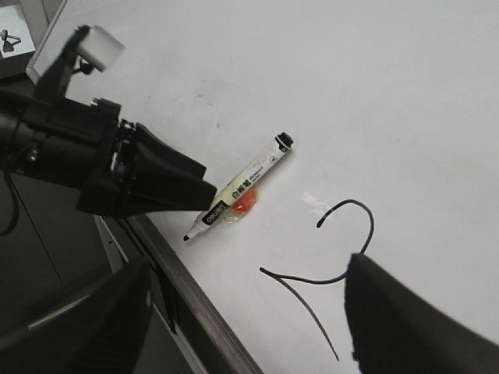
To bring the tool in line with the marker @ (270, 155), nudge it right.
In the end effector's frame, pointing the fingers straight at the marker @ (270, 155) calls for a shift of 1.8 centimeters right and 2.2 centimeters down.
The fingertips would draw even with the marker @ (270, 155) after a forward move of 20.6 centimeters.
